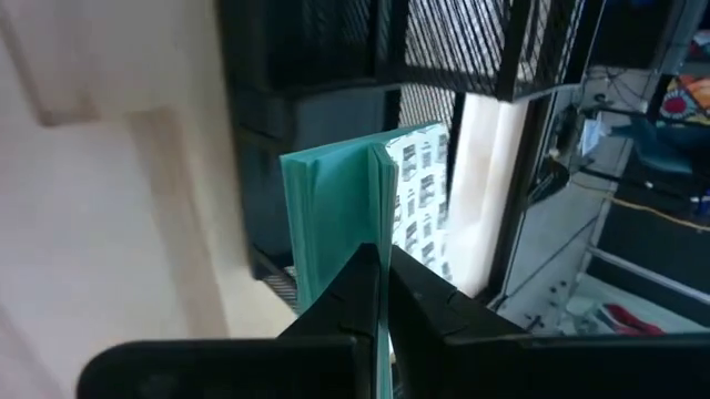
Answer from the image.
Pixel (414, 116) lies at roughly 24.1 cm from the camera.
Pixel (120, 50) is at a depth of 12.7 cm.
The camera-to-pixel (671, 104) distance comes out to 233.0 cm.
